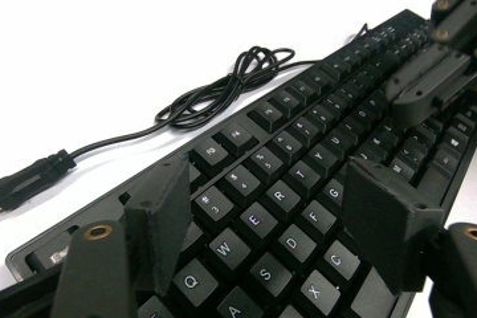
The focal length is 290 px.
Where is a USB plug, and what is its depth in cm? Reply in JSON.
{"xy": [15, 188], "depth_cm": 12.7}
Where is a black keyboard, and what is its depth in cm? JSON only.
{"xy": [272, 263], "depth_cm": 12.0}
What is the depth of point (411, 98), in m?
0.139
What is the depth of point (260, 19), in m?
0.287
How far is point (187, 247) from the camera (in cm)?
11.6
